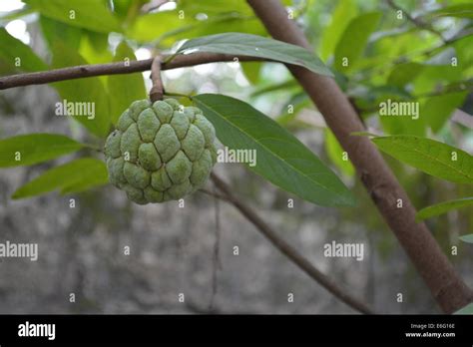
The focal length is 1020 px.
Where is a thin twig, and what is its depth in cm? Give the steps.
Location: (290, 249)
Endpoints: (211, 175), (370, 313)
Size in pixels = √((370 − 211)² + (313 − 175)²) = 211 px
Real size ≈ 17.7 cm
Distance = focal length × real size ÷ size in pixels = 1020 × 17.7 ÷ 211 = 85.6 cm
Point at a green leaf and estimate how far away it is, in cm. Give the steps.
Location: (272, 150)
Endpoints: (197, 96), (352, 203)
Size in pixels = √((352 − 197)² + (203 − 96)²) = 188 px
Real size ≈ 12.5 cm
Distance = focal length × real size ÷ size in pixels = 1020 × 12.5 ÷ 188 = 67.8 cm
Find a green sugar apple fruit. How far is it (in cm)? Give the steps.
Location: (160, 151)
Endpoints: (108, 171), (214, 130)
Size in pixels = √((214 − 108)² + (171 − 130)²) = 114 px
Real size ≈ 6.9 cm
Distance = focal length × real size ÷ size in pixels = 1020 × 6.9 ÷ 114 = 61.7 cm
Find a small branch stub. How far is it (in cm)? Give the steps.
Location: (156, 81)
Endpoints: (156, 101), (157, 56)
Size in pixels = √((157 − 156)² + (101 − 56)²) = 45 px
Real size ≈ 2.8 cm
Distance = focal length × real size ÷ size in pixels = 1020 × 2.8 ÷ 45 = 63.5 cm
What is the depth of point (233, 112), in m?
0.679
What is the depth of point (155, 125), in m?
0.614
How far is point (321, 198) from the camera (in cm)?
67.0
